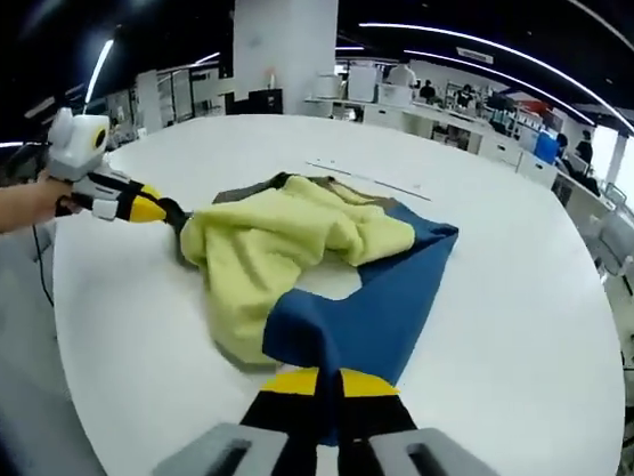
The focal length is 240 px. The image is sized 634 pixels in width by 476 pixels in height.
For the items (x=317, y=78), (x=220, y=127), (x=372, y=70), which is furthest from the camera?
(x=317, y=78)

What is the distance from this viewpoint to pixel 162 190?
17.64 inches

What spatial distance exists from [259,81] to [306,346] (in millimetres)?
3176

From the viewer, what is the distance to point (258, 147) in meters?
0.630

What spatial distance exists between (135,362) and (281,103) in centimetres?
279.4

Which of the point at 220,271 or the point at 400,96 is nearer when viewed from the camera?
the point at 220,271

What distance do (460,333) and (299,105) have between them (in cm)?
293.4

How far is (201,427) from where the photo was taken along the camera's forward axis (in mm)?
118

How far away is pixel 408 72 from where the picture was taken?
3.055m

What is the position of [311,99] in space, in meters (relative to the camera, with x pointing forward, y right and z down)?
(2.426, -0.068, -1.580)

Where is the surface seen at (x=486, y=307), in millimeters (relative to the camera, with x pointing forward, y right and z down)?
(206, 183, 72)

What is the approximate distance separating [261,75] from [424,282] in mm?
3119

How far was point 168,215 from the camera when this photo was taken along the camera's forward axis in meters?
0.239

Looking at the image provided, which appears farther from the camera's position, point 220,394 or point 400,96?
point 400,96

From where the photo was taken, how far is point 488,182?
501 millimetres

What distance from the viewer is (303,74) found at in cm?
242.7

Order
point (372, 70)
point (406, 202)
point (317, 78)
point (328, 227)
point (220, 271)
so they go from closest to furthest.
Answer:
point (220, 271), point (328, 227), point (406, 202), point (372, 70), point (317, 78)

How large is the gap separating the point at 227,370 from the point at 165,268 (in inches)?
6.15

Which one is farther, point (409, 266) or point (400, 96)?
point (400, 96)

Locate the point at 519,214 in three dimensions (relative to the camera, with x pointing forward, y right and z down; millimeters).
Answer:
(379, 430, -62)

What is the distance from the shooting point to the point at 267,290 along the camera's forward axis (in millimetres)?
172

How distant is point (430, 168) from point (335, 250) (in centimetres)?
41.7

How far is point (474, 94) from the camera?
3605 mm
